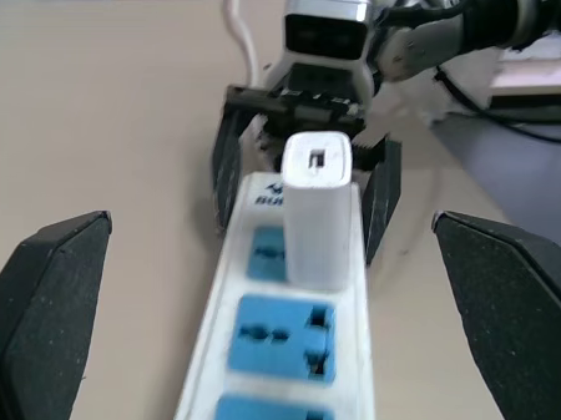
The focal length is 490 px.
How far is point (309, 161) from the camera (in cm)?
17.3
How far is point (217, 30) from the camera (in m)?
0.577
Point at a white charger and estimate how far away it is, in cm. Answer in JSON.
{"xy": [318, 157], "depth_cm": 17.4}
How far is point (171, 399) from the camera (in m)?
0.197
